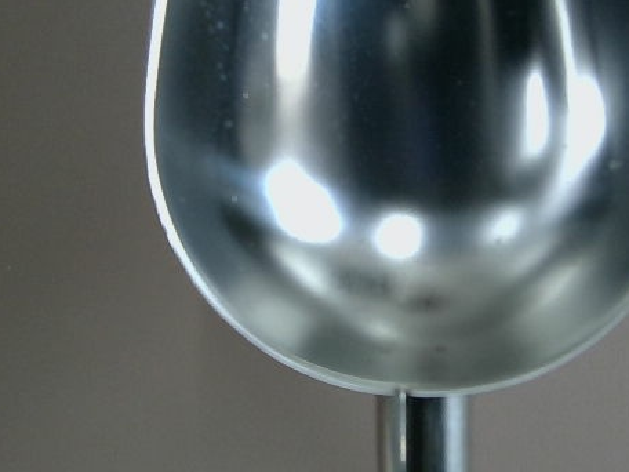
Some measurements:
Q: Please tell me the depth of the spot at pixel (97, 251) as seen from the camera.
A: 25.1 centimeters or so.
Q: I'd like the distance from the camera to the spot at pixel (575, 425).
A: Around 25.9 centimeters.
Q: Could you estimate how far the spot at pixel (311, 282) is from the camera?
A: 12.3 centimeters or so.
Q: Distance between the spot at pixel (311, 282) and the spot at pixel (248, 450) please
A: approx 16.5 centimeters
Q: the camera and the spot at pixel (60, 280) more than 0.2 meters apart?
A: yes
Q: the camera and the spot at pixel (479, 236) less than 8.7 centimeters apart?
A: no
